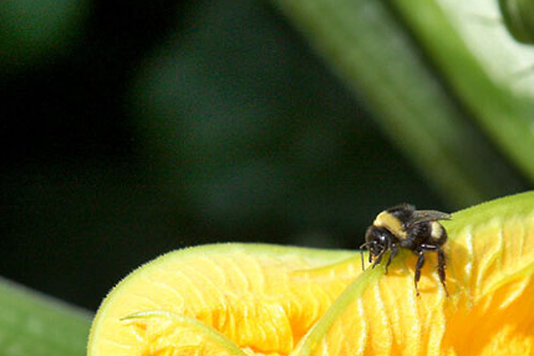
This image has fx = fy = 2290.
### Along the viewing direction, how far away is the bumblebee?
about 40.1 centimetres

